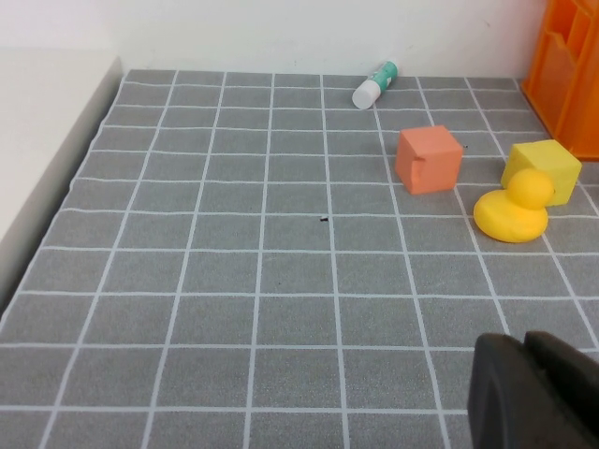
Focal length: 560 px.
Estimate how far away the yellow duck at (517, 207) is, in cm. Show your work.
Actual size: about 3.8 cm
Edges: (505, 189), (537, 236)
Apparent size = sqrt((537 - 505)^2 + (236 - 189)^2) = 57 px
Depth = focal length * actual size / apparent size = 560 * 3.8 / 57 = 37.3 cm
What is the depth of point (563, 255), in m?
0.38
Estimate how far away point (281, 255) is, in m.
0.38
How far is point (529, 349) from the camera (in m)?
0.10
